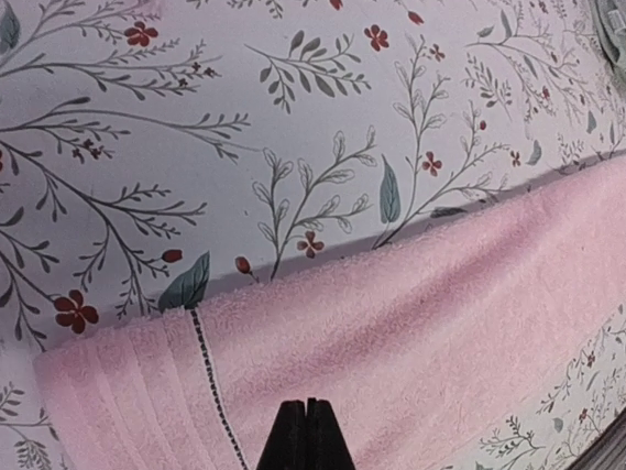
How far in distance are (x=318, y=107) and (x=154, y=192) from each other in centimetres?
8.7

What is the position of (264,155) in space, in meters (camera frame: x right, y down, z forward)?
(-0.022, -0.036, 0.166)

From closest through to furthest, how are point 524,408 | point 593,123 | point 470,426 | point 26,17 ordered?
1. point 26,17
2. point 470,426
3. point 524,408
4. point 593,123

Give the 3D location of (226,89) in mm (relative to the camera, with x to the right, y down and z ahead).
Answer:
(-39, -66, 159)

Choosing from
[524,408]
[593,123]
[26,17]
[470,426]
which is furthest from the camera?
[593,123]

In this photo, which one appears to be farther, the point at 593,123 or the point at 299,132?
the point at 593,123

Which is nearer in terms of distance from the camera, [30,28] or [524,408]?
[30,28]

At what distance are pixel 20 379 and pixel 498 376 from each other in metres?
0.272

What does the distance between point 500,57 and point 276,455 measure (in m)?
0.286

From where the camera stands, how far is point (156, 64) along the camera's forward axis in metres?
0.146

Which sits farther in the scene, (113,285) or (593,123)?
(593,123)

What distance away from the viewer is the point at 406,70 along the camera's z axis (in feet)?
0.654

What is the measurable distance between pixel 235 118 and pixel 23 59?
10.7 centimetres

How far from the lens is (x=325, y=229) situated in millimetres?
177

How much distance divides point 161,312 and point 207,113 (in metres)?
0.088

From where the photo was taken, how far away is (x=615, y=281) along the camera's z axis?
30.0 cm

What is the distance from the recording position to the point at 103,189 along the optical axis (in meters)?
0.138

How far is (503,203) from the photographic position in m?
0.225

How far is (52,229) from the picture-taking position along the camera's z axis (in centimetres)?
12.9

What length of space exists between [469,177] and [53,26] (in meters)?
0.241

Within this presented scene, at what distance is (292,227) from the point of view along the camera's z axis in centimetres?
17.0

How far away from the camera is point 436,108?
8.13 inches

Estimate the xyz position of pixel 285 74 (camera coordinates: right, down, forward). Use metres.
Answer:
(-0.013, -0.078, 0.170)
